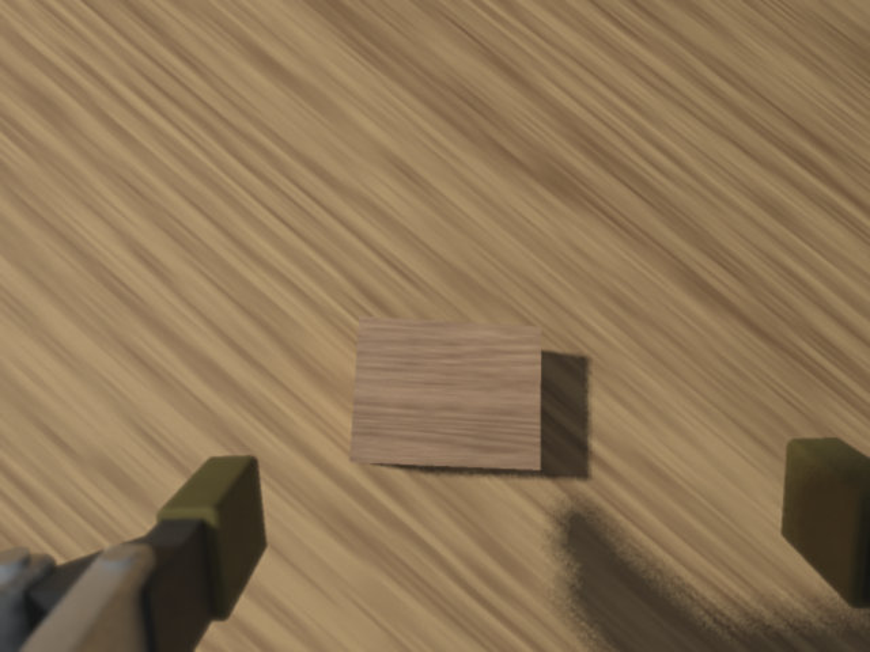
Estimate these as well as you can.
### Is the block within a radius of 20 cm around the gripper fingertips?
Yes.

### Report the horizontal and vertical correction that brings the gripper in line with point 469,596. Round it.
1 cm left / 10 cm down.

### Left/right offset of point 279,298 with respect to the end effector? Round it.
9 cm left.

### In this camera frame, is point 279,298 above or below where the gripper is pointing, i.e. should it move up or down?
Up.

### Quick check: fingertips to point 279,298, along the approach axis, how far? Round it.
Approx. 16 cm.

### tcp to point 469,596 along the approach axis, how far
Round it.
Approx. 12 cm.

